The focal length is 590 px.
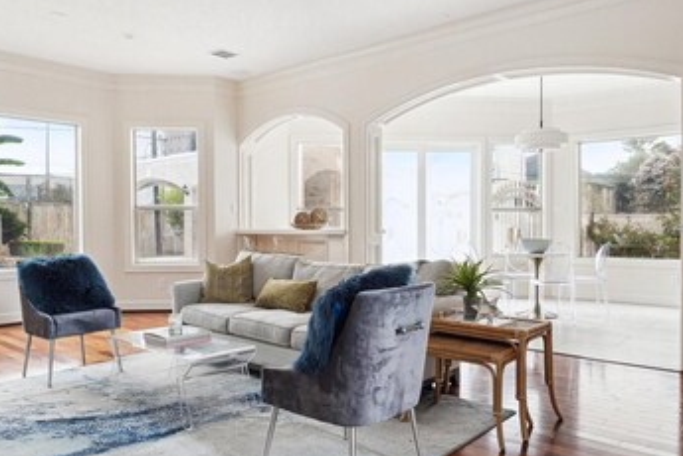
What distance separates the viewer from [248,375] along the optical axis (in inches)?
176

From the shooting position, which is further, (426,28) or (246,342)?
(426,28)

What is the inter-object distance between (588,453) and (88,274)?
13.0 feet

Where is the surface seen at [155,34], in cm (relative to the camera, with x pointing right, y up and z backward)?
(-186, 192, -594)

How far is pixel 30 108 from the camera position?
6838mm

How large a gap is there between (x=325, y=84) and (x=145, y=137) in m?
2.53

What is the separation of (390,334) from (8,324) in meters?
5.79

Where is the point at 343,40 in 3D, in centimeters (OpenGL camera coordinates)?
(2, 195, -624)

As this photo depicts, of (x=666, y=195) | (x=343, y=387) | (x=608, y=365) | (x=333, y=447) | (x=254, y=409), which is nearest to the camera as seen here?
(x=343, y=387)

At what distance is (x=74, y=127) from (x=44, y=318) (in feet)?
12.3

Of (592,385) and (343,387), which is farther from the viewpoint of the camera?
(592,385)

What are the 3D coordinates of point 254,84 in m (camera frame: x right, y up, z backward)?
(-1.14, 1.87, -7.76)

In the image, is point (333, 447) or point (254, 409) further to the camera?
point (254, 409)

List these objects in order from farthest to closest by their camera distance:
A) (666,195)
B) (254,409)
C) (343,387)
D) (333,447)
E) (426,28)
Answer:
(666,195) → (426,28) → (254,409) → (333,447) → (343,387)

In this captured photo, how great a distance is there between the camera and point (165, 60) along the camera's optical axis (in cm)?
690

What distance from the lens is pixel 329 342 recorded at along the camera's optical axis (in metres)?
2.50

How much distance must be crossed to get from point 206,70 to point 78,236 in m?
2.60

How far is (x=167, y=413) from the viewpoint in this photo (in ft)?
11.9

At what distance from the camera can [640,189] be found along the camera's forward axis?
8305 mm

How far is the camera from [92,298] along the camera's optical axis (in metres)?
4.90

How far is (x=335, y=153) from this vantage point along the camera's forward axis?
871 cm

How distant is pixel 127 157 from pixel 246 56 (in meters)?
2.10

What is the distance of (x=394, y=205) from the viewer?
8.84 meters
